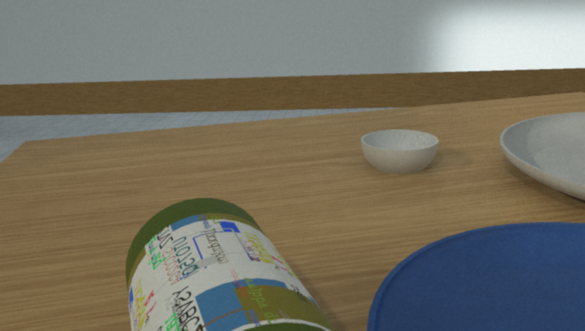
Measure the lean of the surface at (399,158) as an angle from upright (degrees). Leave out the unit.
12
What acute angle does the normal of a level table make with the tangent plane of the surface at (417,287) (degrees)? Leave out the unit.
66
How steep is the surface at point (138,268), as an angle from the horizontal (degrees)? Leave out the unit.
56
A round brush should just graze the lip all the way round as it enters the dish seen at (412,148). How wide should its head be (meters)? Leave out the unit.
0.051
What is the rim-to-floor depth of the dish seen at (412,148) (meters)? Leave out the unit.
0.015
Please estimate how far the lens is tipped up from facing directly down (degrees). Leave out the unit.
71
